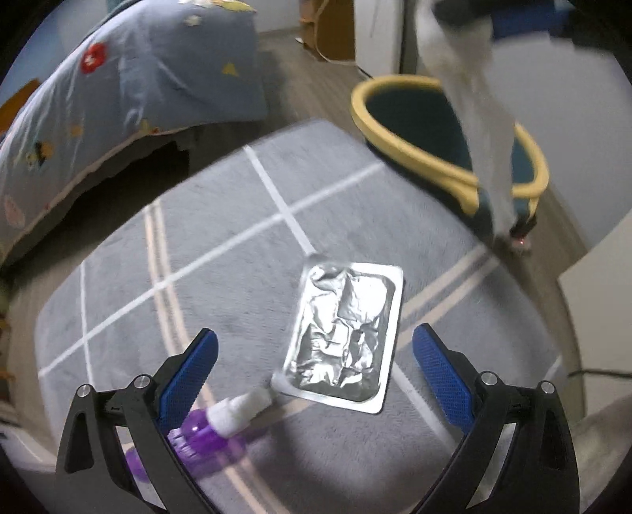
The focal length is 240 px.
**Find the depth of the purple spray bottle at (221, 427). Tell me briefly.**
About 10.6 centimetres.

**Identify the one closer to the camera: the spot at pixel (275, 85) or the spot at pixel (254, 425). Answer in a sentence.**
The spot at pixel (254, 425) is the nearer one.

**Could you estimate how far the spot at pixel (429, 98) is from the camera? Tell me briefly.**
Estimated at 28.8 centimetres.

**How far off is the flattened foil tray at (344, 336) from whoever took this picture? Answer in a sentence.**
The camera is 14.2 centimetres from the flattened foil tray at (344, 336).

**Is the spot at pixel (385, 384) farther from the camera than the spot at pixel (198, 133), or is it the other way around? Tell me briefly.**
Farther: the spot at pixel (198, 133)

